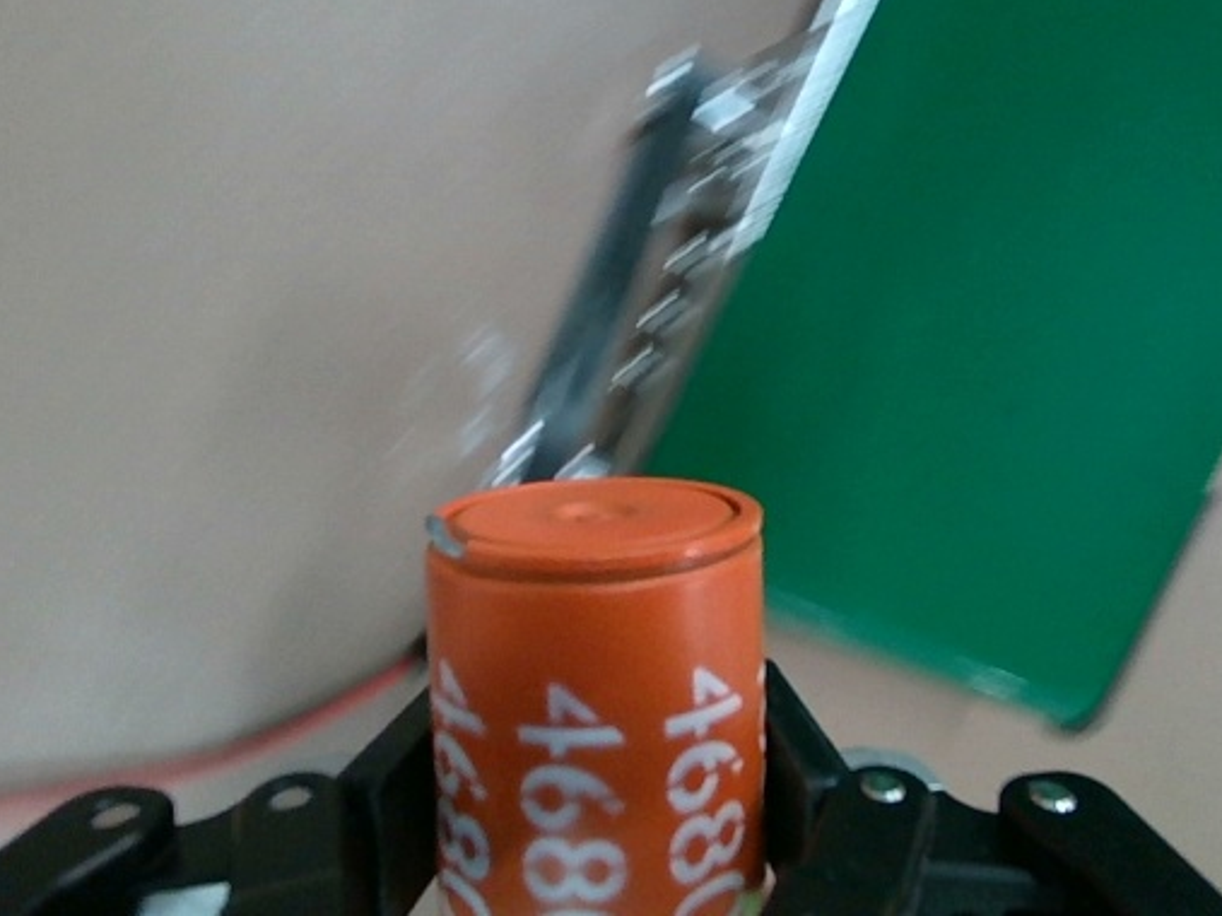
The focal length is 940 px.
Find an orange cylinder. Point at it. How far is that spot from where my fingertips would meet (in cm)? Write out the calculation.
Where the fingertips would meet: at (614, 700), depth: about 16.4 cm
Orange cylinder: at (598, 705), depth: about 10.9 cm
Forward = object depth - fingertip depth = 10.9 - 16.4 = -5.5 cm
Right of the fingertips: about 0.2 cm
Down from the fingertips: about -2.0 cm
Straight-line distance = sqrt(forward^2 + right^2 + down^2) = sqrt((-5.5)^2 + 0.2^2 + (-2.0)^2) = 5.9 cm
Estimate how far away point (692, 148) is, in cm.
23.7
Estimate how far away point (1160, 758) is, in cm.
35.6
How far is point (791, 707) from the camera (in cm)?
13.8
